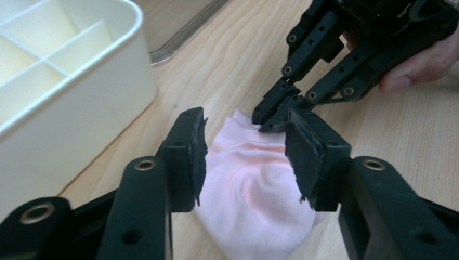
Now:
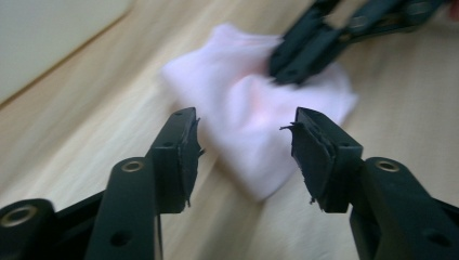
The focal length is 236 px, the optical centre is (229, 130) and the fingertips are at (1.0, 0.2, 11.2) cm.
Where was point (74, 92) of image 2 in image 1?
[115, 174]
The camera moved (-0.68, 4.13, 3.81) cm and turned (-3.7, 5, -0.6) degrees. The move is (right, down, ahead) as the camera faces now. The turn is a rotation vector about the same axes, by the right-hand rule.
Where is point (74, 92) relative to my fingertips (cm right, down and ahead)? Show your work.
Same point in image 1: (115, 174)
Lens distortion: small
Corrected for the turn = (115, 174) rotated by (3.7, -5, 0.6) degrees = (89, 159)
Shift in y = 159 - 92 = 67 px
Pixels from centre = 159 - 130 = 29 px
Depth = (focal length * move down - pixels from centre * move ahead) / shift = (236 * 4.13 - 29 * 3.81) / 67 = (974.68 - 110.49) / 67 = 864.19 / 67 = 12.9 cm
Right of the camera = (x - centre x) * depth / focal length = (74 - 229) * 12.9 / 236 = -8.5 cm
Down from the camera = (y - centre y) * depth / focal length = (92 - 130) * 12.9 / 236 = -2.1 cm
From the fingertips = (right, down, depth) - fingertips = (-8.5, -2.1, 12.9) - (1.0, 0.2, 11.2) = (-9.5, -2.3, 1.7) cm
Is that point where the fingertips would close? no
